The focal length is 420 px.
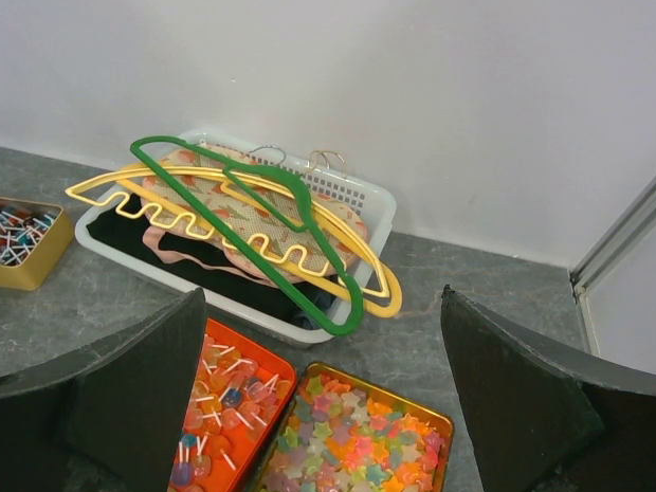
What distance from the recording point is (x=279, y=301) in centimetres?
46.9

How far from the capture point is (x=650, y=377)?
7.6cm

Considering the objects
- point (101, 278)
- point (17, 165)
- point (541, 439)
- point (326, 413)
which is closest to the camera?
point (541, 439)

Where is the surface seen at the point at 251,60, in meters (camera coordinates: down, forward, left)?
(-0.244, 0.542, 0.101)

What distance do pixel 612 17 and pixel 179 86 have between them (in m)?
0.537

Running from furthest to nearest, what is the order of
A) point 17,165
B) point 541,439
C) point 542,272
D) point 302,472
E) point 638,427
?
point 17,165
point 542,272
point 302,472
point 541,439
point 638,427

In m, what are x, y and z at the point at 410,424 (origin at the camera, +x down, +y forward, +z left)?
(0.199, 0.459, -0.091)

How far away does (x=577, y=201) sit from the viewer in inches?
23.05

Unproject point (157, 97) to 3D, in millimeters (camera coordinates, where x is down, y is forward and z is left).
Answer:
(-221, 613, 255)

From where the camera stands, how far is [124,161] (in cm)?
71.7

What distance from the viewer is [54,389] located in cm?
6.9

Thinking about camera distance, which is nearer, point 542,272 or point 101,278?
point 101,278

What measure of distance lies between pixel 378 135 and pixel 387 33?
136 mm

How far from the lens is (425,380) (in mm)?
514

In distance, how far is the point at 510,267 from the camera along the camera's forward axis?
65.2cm

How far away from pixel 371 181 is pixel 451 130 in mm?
139

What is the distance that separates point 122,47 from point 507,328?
641 mm

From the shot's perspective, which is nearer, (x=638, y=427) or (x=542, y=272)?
(x=638, y=427)

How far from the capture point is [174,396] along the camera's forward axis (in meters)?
0.119

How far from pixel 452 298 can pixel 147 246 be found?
0.460 metres

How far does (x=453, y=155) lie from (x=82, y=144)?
2.021ft

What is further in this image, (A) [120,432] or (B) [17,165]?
(B) [17,165]

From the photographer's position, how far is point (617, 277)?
0.589 m
